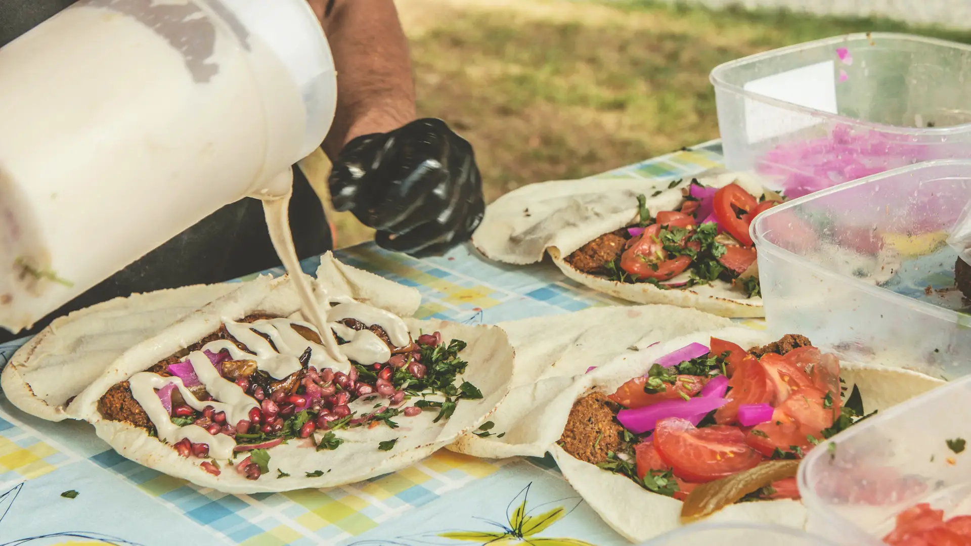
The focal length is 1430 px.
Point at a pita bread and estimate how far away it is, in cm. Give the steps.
Location: (621, 491)
Opposite edges: (462, 440), (940, 382)
Size in pixels = sqrt((940 - 462)^2 + (440 - 382)^2) = 482 px
Actual size ≈ 26.5 cm
Distance from the camera = focal length * actual size / size in pixels = 1430 * 26.5 / 482 = 78.6 cm
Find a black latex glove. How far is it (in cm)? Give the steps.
Location: (412, 186)
Opposite edges: (334, 165), (484, 206)
Size in pixels = sqrt((484 - 334)^2 + (206 - 165)^2) = 156 px
Actual size ≈ 9.8 cm
Distance from the camera = focal length * actual size / size in pixels = 1430 * 9.8 / 156 = 89.8 cm
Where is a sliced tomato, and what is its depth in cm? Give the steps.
Location: (703, 450)
Opposite edges: (655, 440), (760, 461)
Size in pixels = sqrt((760 - 655)^2 + (461 - 440)^2) = 107 px
Actual size ≈ 5.7 cm
Distance from the camera = focal length * actual size / size in pixels = 1430 * 5.7 / 107 = 76.2 cm
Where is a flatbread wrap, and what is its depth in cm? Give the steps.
Location: (296, 384)
Opposite edges: (67, 412), (510, 365)
Size in pixels = sqrt((510 - 67)^2 + (412 - 365)^2) = 445 px
Actual size ≈ 26.5 cm
Distance from the camera = focal length * actual size / size in pixels = 1430 * 26.5 / 445 = 85.2 cm
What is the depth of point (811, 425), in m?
0.758
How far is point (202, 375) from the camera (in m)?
0.850
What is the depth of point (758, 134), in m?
1.115
